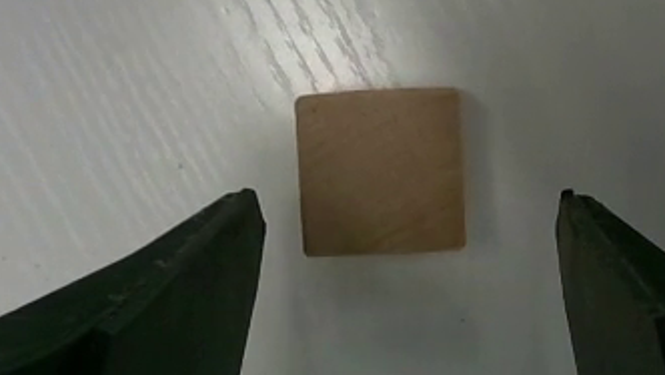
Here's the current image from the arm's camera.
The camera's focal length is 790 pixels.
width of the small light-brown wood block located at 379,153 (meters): 0.029
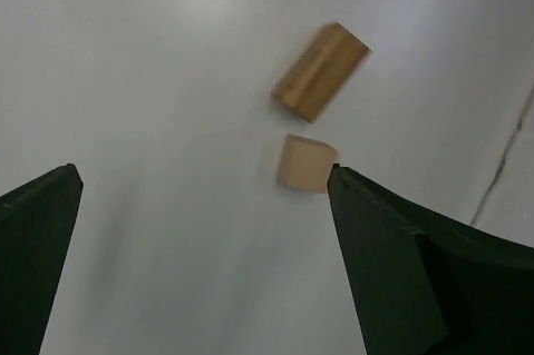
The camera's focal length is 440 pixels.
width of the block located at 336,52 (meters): 0.032
